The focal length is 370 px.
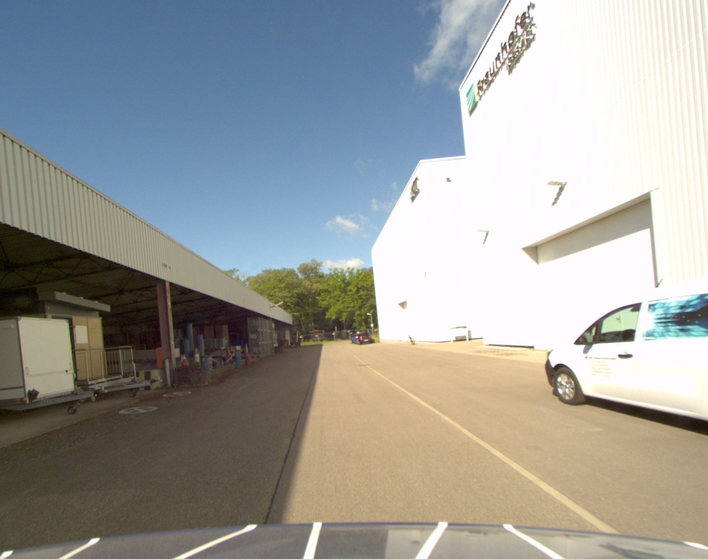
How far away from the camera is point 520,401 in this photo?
24.4ft

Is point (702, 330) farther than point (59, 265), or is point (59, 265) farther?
point (59, 265)

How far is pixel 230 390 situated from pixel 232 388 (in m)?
0.37

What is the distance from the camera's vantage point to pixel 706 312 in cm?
430

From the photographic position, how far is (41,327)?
8.06m

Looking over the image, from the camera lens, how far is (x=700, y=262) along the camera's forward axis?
375 inches

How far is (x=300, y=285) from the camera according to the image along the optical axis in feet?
259

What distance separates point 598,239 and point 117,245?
15.1 m

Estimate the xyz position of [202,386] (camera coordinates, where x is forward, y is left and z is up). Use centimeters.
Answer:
(1222, 539, -377)

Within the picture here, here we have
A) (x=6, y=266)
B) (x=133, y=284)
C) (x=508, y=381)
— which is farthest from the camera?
(x=133, y=284)

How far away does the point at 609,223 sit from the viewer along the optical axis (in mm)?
13164

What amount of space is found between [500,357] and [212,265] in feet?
47.0

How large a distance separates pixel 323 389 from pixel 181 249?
28.4 feet

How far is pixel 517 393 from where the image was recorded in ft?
26.6

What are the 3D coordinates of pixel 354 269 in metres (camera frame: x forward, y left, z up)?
(81.62, 0.48, 1.75)

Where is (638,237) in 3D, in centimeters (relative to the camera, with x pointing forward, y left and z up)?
(1206, -817, 110)

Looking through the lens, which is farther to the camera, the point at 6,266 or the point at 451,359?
the point at 451,359

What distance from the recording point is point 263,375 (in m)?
16.2

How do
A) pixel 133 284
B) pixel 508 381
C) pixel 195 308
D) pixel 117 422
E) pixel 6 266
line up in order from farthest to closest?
pixel 195 308, pixel 133 284, pixel 6 266, pixel 508 381, pixel 117 422

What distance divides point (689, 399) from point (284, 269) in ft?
238

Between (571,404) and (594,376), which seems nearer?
(594,376)

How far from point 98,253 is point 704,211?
46.8ft

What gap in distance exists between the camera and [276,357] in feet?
100
